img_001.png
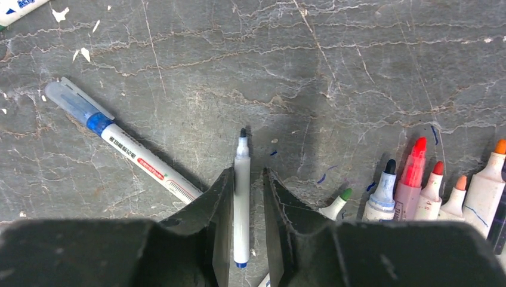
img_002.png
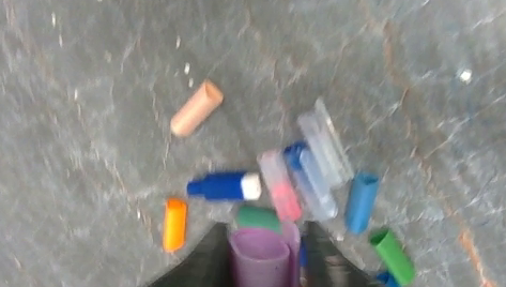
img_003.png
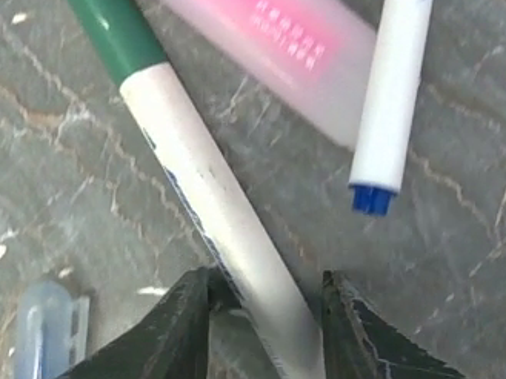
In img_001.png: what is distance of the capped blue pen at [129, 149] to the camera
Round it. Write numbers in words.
fifteen centimetres
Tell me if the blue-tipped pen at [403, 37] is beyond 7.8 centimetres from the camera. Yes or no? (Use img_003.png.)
yes
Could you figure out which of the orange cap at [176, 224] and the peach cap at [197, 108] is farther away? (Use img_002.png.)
the orange cap
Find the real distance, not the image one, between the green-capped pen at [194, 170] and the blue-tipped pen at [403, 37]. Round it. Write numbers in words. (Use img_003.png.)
five centimetres
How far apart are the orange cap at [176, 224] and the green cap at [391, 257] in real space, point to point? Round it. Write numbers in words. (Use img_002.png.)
twelve centimetres
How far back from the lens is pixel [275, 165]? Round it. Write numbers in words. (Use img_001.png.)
fifteen centimetres
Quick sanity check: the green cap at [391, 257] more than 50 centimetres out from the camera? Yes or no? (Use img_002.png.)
no
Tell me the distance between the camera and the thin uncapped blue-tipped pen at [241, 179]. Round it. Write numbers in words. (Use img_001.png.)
fifteen centimetres
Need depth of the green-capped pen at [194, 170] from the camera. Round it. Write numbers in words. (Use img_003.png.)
fourteen centimetres
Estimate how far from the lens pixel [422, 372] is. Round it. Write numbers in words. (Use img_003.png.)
nine centimetres
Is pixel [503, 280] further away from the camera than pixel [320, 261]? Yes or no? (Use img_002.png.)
yes
